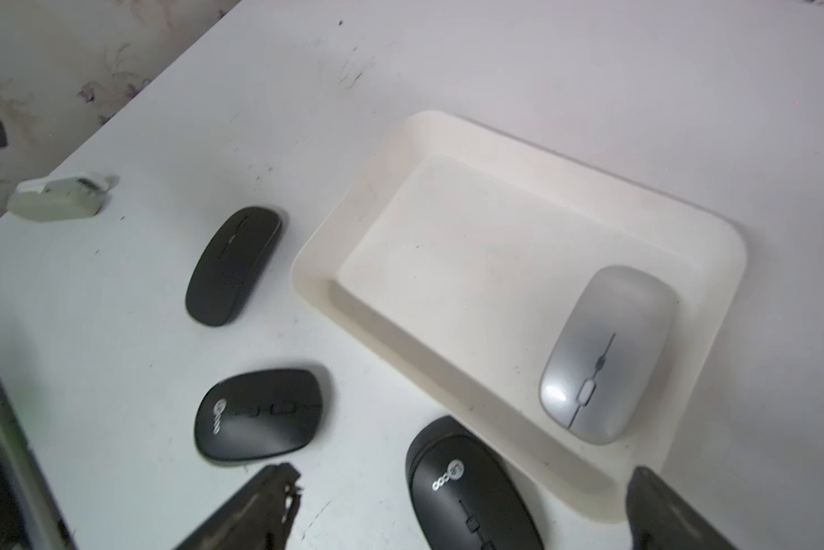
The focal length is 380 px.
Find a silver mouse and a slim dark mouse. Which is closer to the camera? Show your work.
Silver mouse: pixel (613, 338), depth: about 24.3 cm
Slim dark mouse: pixel (237, 254), depth: about 33.6 cm
Depths: 24.3 < 33.6
Answer: silver mouse
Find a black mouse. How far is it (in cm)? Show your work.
Location: (479, 529)
Endpoints: (427, 539), (515, 490)
Apparent span = sqrt((515 - 427)^2 + (539 - 490)^2) = 101 px
Physical span: about 5.7 cm
Depth = focal length * physical span / apparent span = 380 * 5.7 / 101 = 21.4 cm
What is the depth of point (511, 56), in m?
0.402
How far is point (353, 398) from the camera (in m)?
0.279
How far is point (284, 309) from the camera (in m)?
0.324
